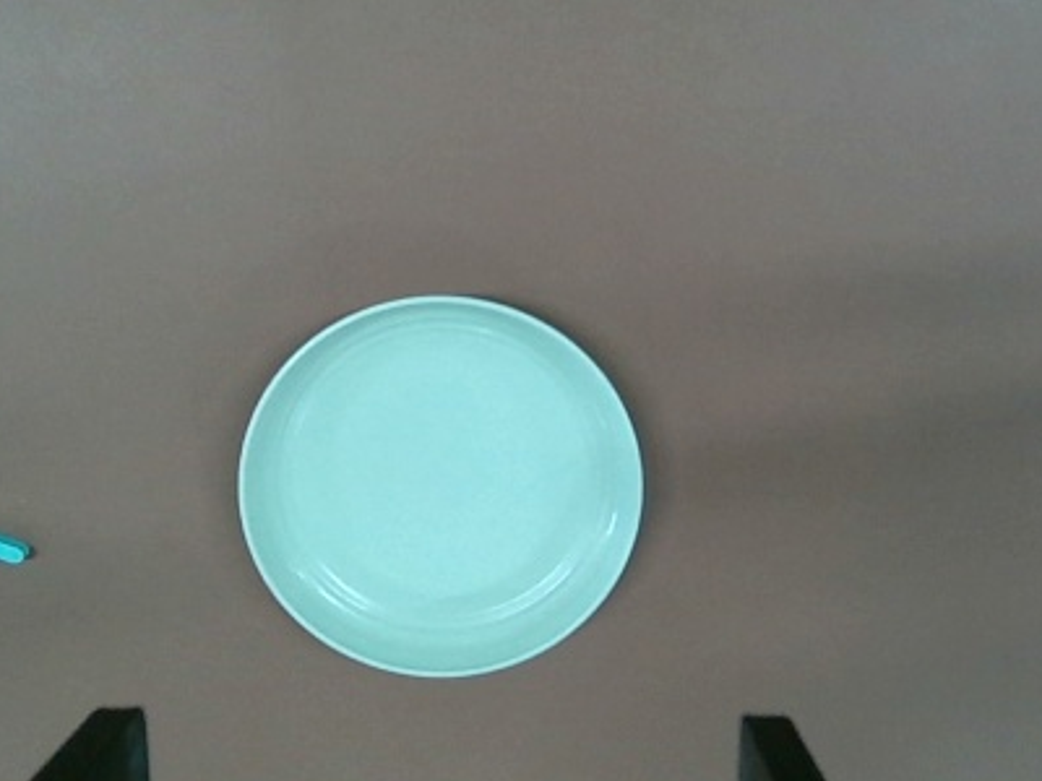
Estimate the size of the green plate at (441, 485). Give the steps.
Actual span: about 19.9 cm
Opposite edges: (238, 488), (644, 488)
Span in the image = 644 - 238 = 406 px
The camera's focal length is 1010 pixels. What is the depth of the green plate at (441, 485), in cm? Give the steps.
Depth = focal length * actual span / span in the image = 1010 * 19.9 / 406 = 49.5 cm
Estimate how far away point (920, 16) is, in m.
0.474
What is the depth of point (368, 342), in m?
0.494
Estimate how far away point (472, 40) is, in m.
0.470
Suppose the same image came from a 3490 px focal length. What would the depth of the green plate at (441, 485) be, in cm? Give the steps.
Depth = focal length * actual span / span in the image = 3490 * 19.9 / 406 = 171.1 cm
